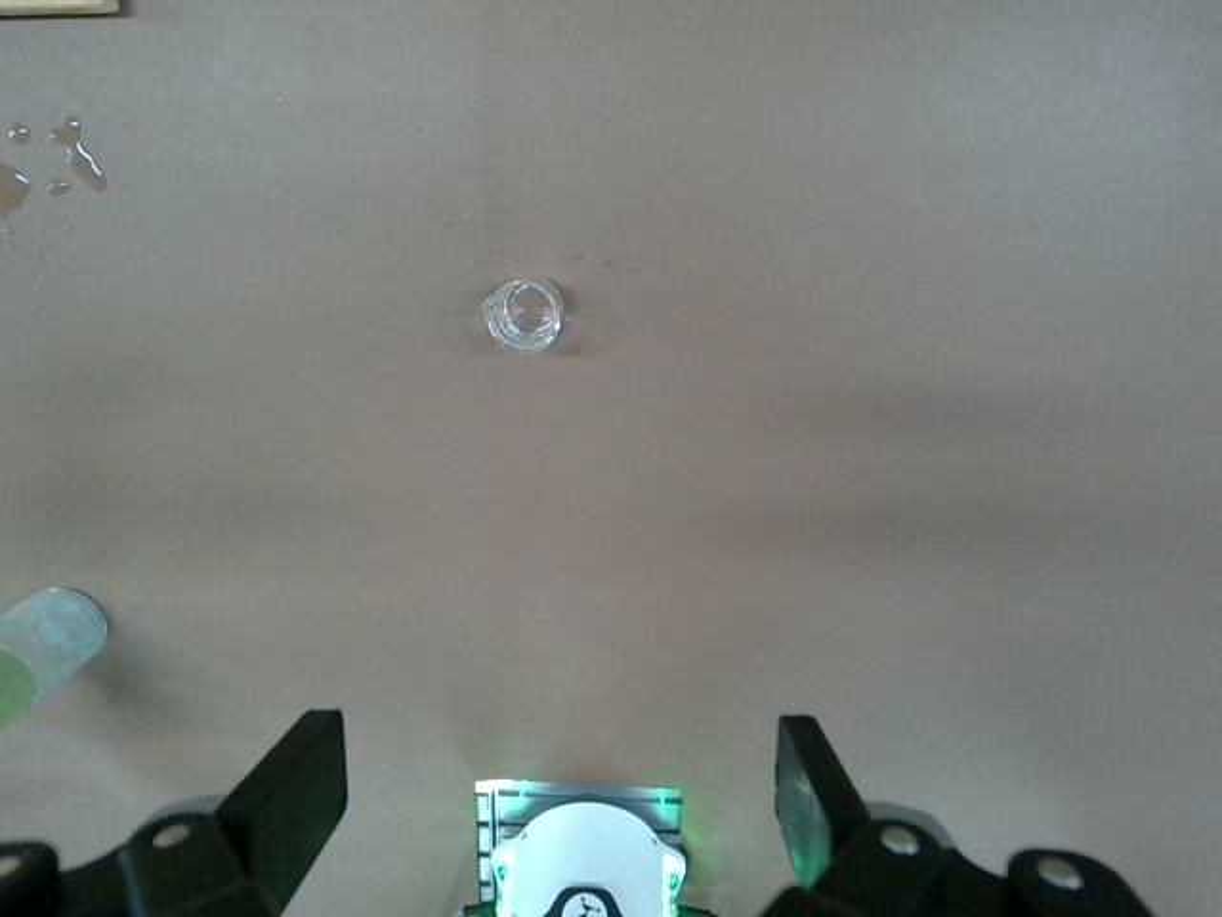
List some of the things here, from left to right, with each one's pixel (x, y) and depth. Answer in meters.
small clear glass: [48, 637]; 0.598 m
water droplet: [84, 165]; 0.521 m
small clear glass: [526, 316]; 0.550 m

